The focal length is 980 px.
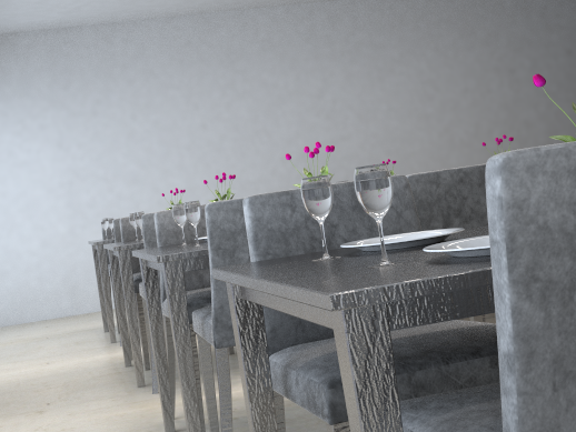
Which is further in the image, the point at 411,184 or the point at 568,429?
the point at 411,184

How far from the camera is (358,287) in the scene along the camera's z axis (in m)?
1.13

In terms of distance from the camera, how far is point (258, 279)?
4.78 feet

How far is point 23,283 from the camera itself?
27.5 ft

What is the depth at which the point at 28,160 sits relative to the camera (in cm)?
840

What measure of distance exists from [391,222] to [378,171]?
2.50 ft

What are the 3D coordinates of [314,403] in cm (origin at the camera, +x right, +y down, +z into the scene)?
(4, 31, 167)

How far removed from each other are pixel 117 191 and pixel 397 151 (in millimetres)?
2623

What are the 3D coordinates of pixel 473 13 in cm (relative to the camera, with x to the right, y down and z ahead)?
(179, -195, 942)

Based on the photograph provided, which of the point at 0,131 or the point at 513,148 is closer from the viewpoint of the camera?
the point at 0,131

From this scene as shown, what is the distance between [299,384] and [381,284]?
0.67m

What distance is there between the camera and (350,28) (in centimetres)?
912

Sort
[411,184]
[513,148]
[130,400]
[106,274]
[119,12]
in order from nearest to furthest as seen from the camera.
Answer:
[411,184], [130,400], [106,274], [119,12], [513,148]

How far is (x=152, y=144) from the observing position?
865 centimetres

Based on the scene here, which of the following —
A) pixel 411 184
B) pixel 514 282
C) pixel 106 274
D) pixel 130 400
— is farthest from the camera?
pixel 106 274

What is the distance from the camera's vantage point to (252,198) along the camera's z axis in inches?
80.1

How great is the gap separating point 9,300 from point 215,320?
20.2 ft

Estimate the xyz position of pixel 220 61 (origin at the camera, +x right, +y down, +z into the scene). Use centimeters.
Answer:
(-61, -140, 881)

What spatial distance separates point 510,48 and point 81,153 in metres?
4.23

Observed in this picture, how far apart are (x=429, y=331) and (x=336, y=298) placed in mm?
799

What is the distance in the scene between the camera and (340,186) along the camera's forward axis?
2.10m

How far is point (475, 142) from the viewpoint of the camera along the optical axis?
9.40 meters

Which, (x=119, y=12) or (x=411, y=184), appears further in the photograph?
(x=119, y=12)
